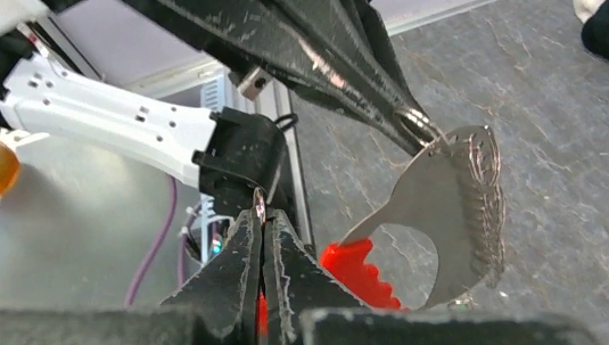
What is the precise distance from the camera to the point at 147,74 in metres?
0.765

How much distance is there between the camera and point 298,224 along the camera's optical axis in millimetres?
540

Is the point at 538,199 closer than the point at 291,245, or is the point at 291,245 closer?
the point at 291,245

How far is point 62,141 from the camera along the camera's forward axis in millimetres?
741

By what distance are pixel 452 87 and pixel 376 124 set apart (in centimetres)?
44.9

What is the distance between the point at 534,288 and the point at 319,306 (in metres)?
0.419

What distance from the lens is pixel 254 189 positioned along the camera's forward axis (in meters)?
0.436

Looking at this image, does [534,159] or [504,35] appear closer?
[534,159]

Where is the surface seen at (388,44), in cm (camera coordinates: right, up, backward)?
(3.4, 5.3, -20.5)

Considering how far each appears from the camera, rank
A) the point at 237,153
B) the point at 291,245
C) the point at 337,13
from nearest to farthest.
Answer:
1. the point at 291,245
2. the point at 337,13
3. the point at 237,153

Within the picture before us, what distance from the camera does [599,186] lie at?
47.5 cm

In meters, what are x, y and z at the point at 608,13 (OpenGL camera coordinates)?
(0.303, 0.160, -0.508)

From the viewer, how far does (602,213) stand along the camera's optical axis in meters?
0.461

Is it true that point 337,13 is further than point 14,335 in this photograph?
Yes

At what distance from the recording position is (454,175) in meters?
0.176

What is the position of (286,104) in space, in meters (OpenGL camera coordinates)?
(-0.025, 0.091, -0.651)

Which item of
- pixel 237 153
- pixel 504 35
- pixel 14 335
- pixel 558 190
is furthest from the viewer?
pixel 504 35

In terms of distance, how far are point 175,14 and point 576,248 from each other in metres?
0.418

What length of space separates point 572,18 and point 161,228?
54.7 centimetres

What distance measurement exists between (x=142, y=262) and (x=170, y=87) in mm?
297

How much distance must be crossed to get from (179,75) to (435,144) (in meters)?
0.650

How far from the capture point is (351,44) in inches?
6.52

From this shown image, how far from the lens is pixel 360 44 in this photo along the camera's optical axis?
0.167 metres
